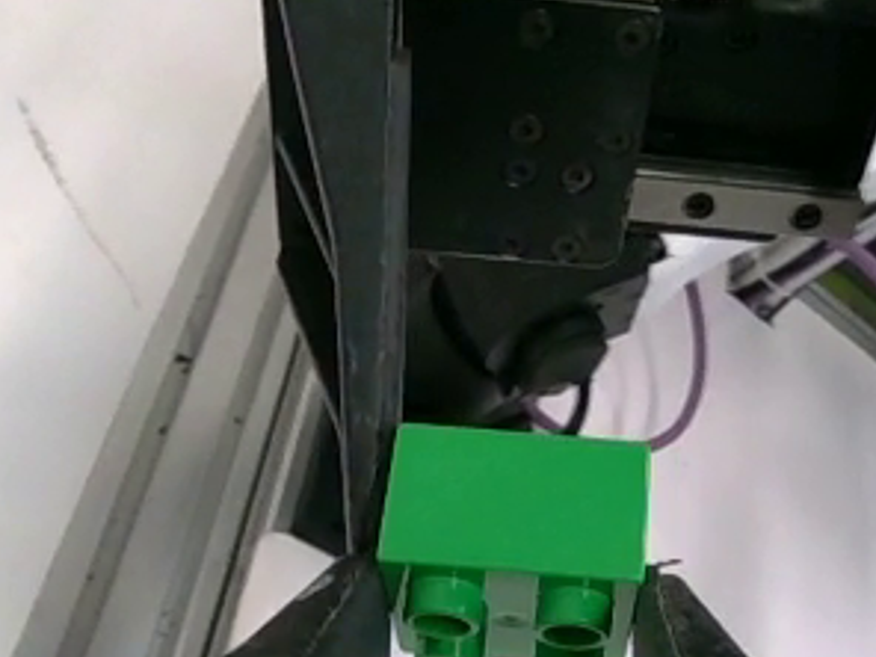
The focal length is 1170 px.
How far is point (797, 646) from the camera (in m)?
0.671
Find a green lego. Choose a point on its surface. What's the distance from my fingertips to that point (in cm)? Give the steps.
Where the fingertips would meet: pixel (509, 593), depth ≈ 14.9 cm
Green lego: pixel (513, 540), depth ≈ 13.9 cm
Forward = object depth − fingertip depth = 13.9 − 14.9 = -1.0 cm
Right of the fingertips ≈ 0.1 cm
Down from the fingertips ≈ -0.8 cm
Straight-line distance = √(forward² + right² + down²) = √((-1.0)² + 0.1² + (-0.8)²) = 1.3 cm
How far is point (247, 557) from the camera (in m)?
0.445
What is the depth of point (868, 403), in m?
0.887
